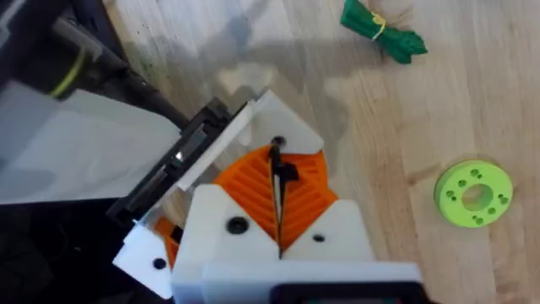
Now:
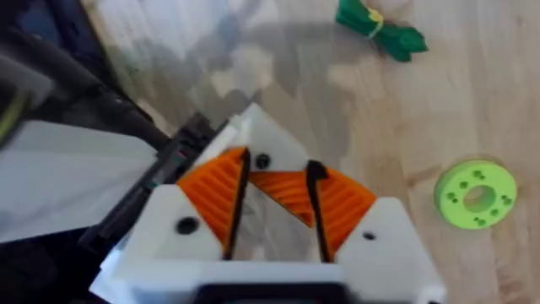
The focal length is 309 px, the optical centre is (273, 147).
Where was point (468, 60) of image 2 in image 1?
[465, 63]
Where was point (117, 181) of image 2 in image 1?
[142, 153]
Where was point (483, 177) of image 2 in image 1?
[481, 176]
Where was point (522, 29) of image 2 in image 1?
[515, 36]
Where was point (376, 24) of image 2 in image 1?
[379, 26]
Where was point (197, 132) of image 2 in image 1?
[218, 113]
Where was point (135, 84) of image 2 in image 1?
[148, 80]
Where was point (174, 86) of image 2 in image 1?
[186, 82]
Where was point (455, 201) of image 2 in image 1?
[454, 199]
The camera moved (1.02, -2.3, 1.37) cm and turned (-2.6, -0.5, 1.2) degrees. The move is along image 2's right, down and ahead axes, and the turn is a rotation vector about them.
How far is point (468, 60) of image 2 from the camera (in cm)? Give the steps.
Same point in image 1: (465, 63)
Lens distortion: small
With the camera's turn undone = (465, 63) rotated by (2.6, 0.5, -1.2) degrees = (469, 43)
Parallax in y = 43 - 60 = -17 px
Pixels from centre = 43 - 147 = -104 px
Depth = (focal length * move down - pixels from centre * move ahead) / parallax = (309 * (-2.3) - (-104) * 1.37) / (-17) = (-710.7 - (-142.48)) / (-17) = -568.22 / (-17) = 33.4 cm
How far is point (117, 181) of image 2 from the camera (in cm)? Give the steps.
Same point in image 1: (142, 153)
Lens distortion: small
With the camera's turn undone = (142, 153) rotated by (2.6, 0.5, -1.2) degrees = (145, 142)
Parallax in y = 142 - 181 = -39 px
Pixels from centre = 142 - 147 = -5 px
Depth = (focal length * move down - pixels from centre * move ahead) / parallax = (309 * (-2.3) - (-5) * 1.37) / (-39) = (-710.7 - (-6.85)) / (-39) = -703.85 / (-39) = 18.0 cm
